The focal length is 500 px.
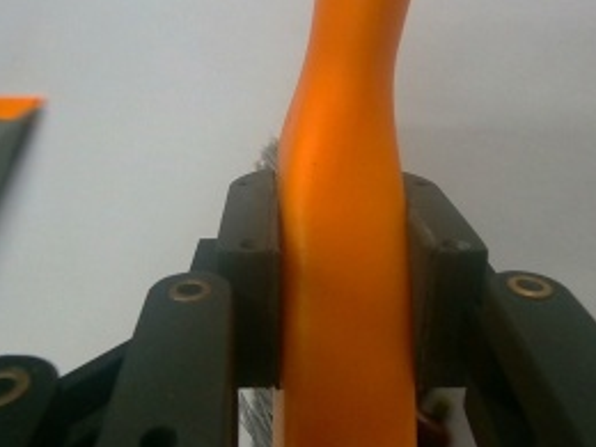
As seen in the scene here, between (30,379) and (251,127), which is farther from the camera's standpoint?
(251,127)

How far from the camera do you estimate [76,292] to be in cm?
20.6

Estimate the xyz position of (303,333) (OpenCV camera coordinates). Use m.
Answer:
(0.001, 0.017, 0.079)

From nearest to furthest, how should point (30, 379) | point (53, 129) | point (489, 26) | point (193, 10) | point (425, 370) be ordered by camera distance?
point (30, 379)
point (425, 370)
point (489, 26)
point (193, 10)
point (53, 129)

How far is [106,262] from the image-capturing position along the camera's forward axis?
0.662 feet

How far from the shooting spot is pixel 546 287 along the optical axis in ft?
0.239

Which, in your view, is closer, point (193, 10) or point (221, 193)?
point (221, 193)

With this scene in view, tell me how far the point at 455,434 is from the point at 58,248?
0.179m

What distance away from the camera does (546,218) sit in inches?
4.93

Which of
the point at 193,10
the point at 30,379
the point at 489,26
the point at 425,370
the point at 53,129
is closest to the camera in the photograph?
the point at 30,379

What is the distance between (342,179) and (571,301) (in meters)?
0.037

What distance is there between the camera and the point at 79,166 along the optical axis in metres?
0.228

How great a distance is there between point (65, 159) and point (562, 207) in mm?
210

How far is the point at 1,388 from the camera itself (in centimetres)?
6.0

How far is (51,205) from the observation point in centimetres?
23.1

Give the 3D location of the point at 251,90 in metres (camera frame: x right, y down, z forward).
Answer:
(-0.018, -0.050, 0.187)

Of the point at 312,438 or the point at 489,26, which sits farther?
the point at 489,26

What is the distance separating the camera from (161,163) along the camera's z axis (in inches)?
7.89

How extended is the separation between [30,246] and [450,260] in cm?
21.5

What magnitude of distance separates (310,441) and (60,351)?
0.526 feet

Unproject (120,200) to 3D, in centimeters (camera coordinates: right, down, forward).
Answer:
(-7.4, -1.0, 20.7)

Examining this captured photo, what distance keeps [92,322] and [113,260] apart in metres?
0.025

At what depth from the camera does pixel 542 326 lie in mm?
64
